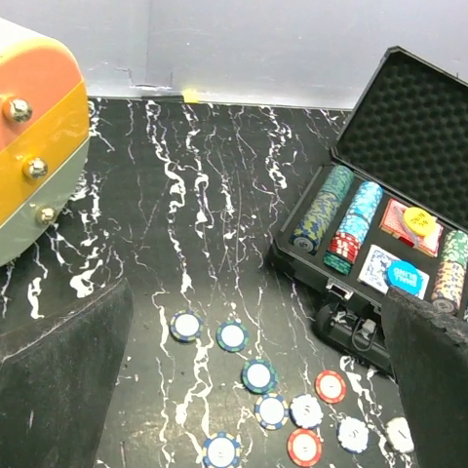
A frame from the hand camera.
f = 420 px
Input: Where does the red chip located at 303,441 sit, left or right, with respect to the gripper?
Output: right
Input: find the forward offset of the red chip located at 303,441 from the fingertips along the gripper's pointing direction
[centimeters] No need to be exact.
Output: 5
